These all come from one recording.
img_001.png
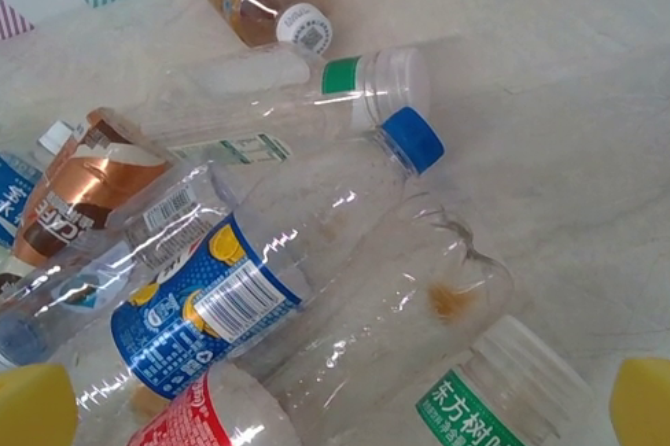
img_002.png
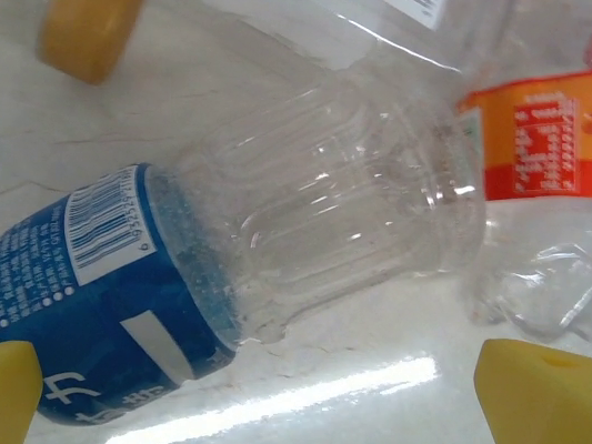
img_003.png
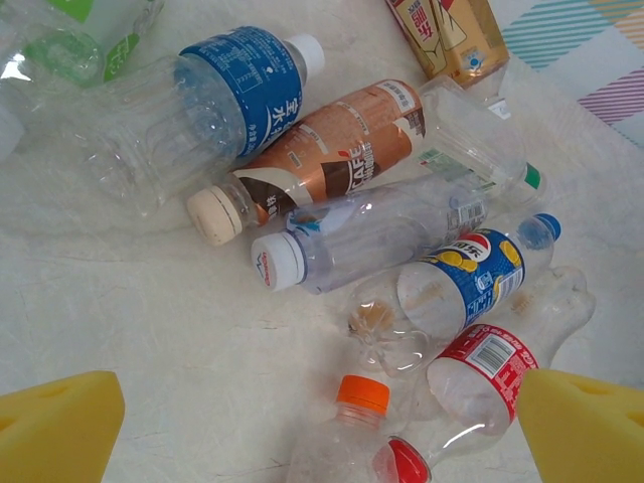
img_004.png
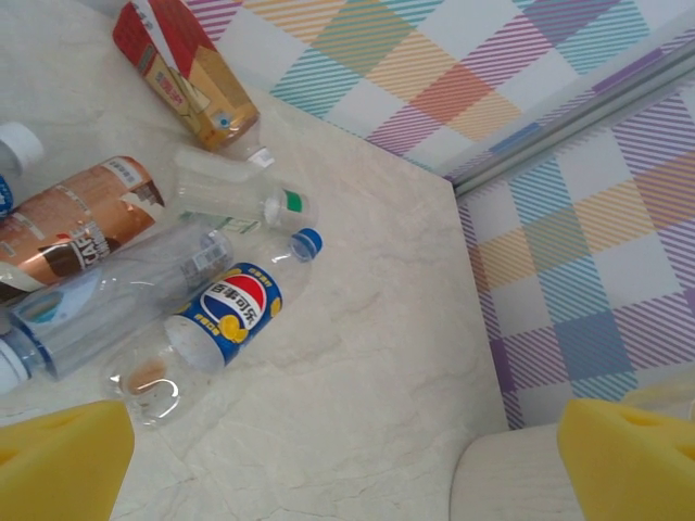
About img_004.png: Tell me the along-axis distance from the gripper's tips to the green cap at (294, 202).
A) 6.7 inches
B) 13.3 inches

B) 13.3 inches

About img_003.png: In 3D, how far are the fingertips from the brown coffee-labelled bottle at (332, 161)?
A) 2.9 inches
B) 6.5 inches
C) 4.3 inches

B) 6.5 inches

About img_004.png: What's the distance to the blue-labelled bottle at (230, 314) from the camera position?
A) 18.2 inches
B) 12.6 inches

B) 12.6 inches

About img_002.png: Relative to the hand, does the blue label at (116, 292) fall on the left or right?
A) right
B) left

B) left

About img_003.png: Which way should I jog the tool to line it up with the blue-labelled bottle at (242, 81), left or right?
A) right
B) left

B) left

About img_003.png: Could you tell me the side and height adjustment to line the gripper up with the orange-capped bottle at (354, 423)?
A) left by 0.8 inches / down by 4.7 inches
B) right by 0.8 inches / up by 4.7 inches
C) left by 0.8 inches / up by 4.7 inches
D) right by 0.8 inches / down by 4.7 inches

D) right by 0.8 inches / down by 4.7 inches

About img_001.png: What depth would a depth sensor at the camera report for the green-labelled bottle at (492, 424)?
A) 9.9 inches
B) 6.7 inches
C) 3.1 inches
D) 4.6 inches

B) 6.7 inches

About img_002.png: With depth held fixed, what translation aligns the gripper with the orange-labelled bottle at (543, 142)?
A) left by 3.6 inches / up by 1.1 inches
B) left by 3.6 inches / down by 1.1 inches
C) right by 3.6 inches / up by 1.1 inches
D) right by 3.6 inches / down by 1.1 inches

C) right by 3.6 inches / up by 1.1 inches

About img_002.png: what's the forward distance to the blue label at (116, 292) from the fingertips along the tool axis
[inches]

0.2 inches

